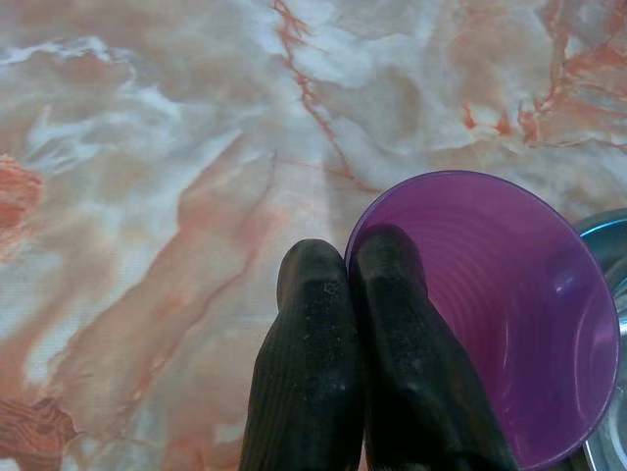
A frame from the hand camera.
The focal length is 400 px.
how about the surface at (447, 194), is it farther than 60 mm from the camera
Yes.
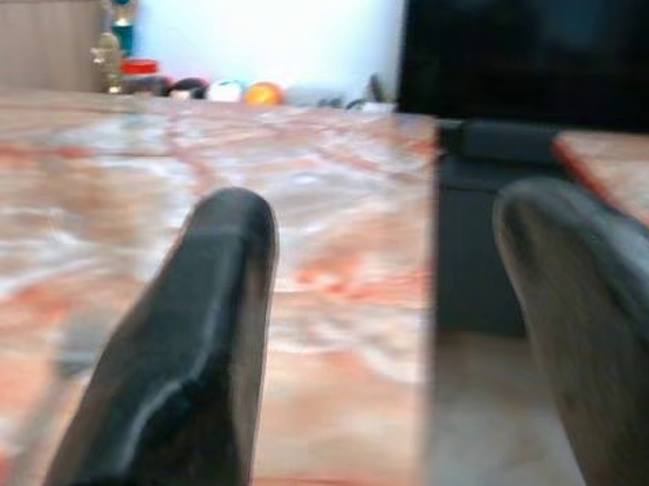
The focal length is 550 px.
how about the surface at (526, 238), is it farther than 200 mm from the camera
No.
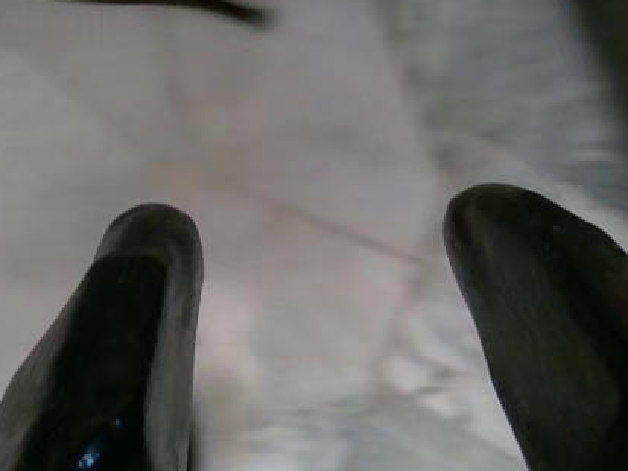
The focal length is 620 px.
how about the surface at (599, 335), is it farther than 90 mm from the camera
No.
